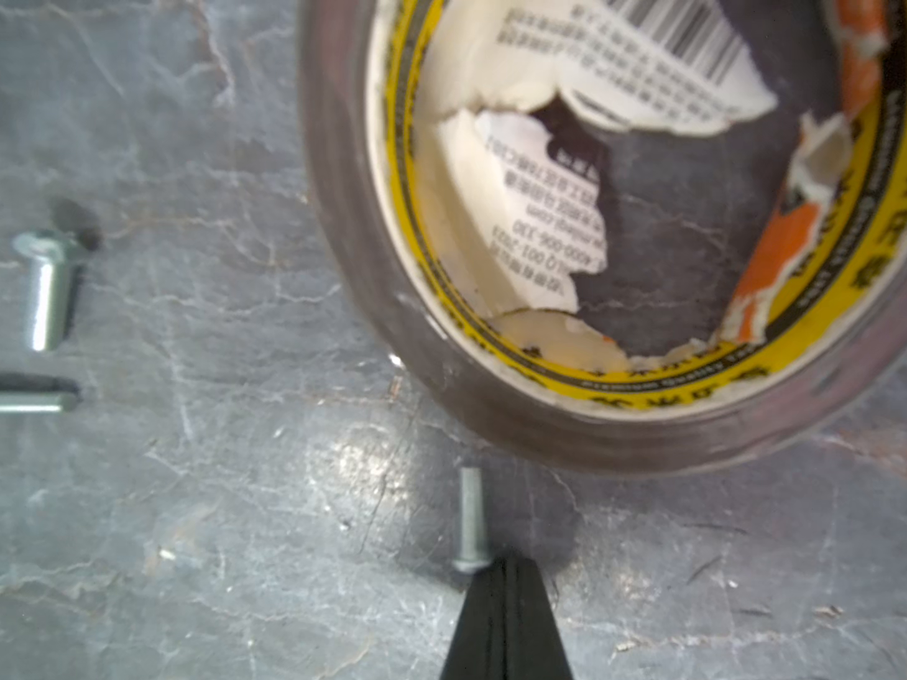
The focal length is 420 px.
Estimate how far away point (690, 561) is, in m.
0.096
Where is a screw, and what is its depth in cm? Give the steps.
Pixel: (55, 252)
Edge pixels: (46, 230), (62, 337)
Size in the image = √((62 - 46)² + (337 - 230)²) = 108 px
Real size ≈ 2.1 cm
Depth = focal length · real size / size in the image = 420 · 2.1 / 108 = 8.2 cm
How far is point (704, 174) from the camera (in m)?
0.076
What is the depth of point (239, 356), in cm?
8.8
